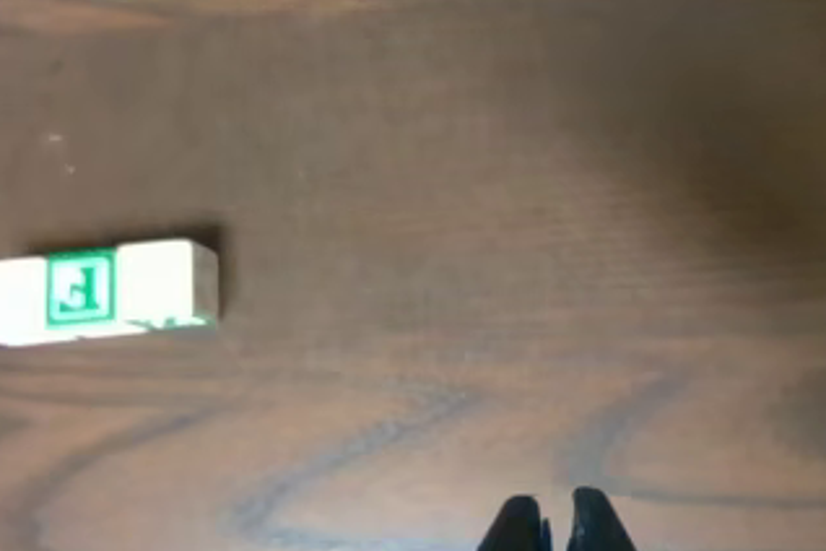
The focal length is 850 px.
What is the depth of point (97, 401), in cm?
35.7
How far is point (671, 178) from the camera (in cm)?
37.0
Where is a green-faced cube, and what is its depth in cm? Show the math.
Position in the image: (136, 287)
Endpoints: (87, 251), (96, 336)
Apparent size = √((96 − 87)² + (336 − 251)²) = 85 px
True size ≈ 3.5 cm
Depth = focal length × true size / apparent size = 850 × 3.5 / 85 = 35.0 cm
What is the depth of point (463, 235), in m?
0.37
